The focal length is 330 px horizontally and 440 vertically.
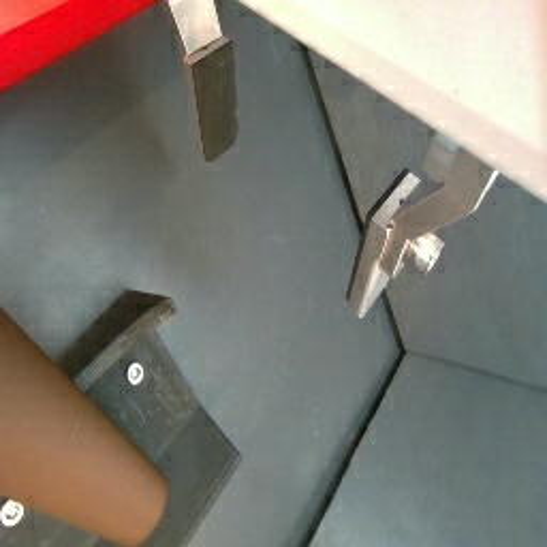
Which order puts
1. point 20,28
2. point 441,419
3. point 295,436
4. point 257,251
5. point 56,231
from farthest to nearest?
point 441,419 > point 295,436 > point 257,251 > point 56,231 > point 20,28

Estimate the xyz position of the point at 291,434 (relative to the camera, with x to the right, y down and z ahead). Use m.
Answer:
(0.021, 0.106, 0.291)

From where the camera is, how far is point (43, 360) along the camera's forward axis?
10.9 cm

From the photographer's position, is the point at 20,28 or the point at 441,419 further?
the point at 441,419

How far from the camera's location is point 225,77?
13.9 centimetres

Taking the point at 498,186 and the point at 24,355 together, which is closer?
the point at 24,355

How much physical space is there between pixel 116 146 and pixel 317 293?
7.40 inches

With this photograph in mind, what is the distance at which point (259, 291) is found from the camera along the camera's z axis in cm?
27.0

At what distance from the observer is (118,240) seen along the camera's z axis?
207mm

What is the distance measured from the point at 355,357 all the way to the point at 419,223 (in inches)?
9.50

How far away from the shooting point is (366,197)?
1.068ft

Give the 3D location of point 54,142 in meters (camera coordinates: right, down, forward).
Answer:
(-0.121, -0.056, 0.187)

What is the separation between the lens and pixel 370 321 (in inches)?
13.98

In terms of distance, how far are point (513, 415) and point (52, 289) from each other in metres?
0.43

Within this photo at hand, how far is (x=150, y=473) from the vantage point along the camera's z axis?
0.601 feet

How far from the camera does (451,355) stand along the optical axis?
0.37 meters

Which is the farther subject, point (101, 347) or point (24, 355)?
point (101, 347)

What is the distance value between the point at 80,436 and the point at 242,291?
15.1 cm

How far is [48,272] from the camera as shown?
0.18 m

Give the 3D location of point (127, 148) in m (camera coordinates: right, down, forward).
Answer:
(-0.089, -0.059, 0.210)

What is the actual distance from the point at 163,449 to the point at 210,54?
0.591 ft

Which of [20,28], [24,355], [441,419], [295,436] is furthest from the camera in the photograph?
[441,419]

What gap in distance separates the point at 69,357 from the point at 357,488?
0.860ft
